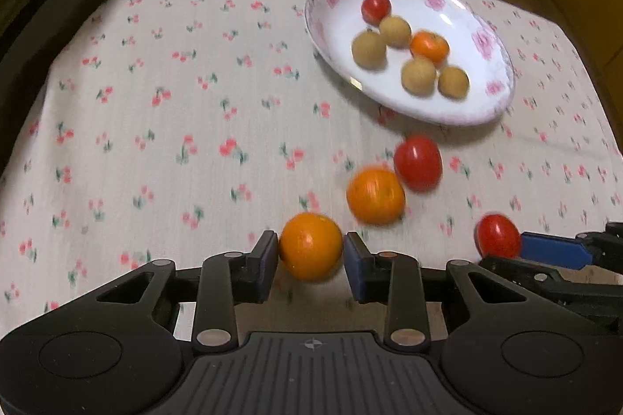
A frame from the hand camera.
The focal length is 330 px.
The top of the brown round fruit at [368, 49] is 0.03 metres above the table.
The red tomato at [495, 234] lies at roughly 0.18 metres from the camera.
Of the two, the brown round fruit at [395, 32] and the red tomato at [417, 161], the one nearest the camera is the red tomato.
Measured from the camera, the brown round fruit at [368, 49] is 0.23 metres away.
